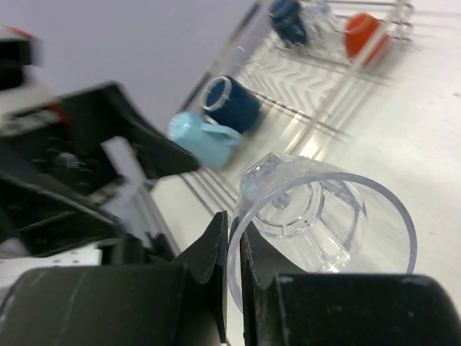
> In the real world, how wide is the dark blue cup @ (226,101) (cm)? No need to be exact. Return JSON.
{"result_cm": 8}
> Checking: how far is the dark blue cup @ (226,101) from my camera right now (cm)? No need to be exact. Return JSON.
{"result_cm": 50}
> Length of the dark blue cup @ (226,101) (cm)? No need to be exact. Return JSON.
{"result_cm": 11}
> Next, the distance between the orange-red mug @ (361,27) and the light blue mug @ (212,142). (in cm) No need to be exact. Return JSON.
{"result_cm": 30}
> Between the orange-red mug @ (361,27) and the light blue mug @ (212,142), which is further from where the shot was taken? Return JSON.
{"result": "light blue mug"}
